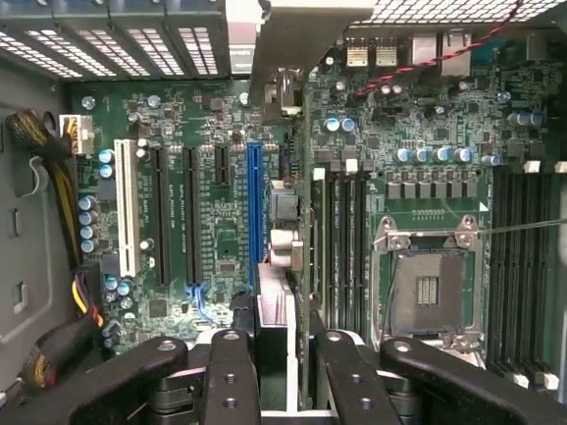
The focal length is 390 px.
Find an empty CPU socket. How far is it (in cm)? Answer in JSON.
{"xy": [426, 291], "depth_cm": 26.0}
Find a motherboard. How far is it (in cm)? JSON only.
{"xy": [409, 180], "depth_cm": 25.3}
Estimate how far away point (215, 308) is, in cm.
25.6
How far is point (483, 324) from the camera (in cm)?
26.3
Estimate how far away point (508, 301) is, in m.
0.258
